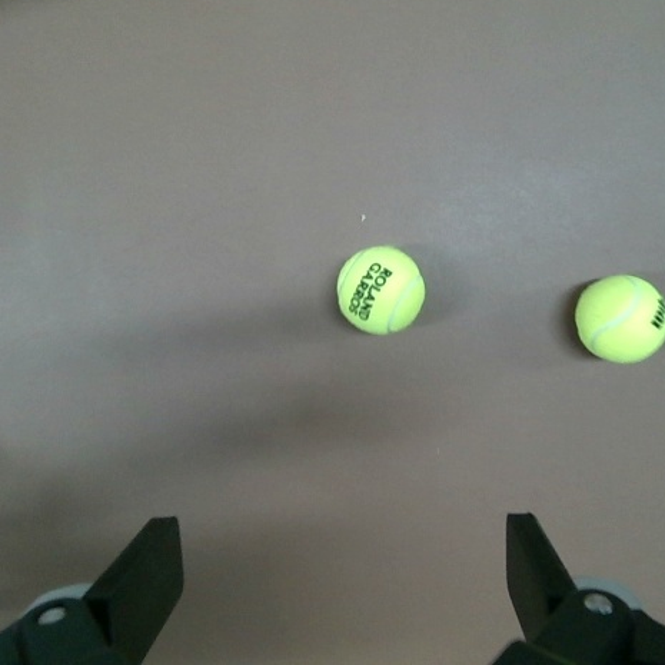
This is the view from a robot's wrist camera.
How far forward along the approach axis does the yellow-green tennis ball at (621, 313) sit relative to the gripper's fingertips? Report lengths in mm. It's 245 mm.
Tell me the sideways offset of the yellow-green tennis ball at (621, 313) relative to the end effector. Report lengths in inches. Looks like 7.5 in right.
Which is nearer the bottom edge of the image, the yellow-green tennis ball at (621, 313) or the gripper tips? The gripper tips are nearer the bottom of the image than the yellow-green tennis ball at (621, 313).
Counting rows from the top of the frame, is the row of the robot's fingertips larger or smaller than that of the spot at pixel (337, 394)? The row number is larger for the robot's fingertips.
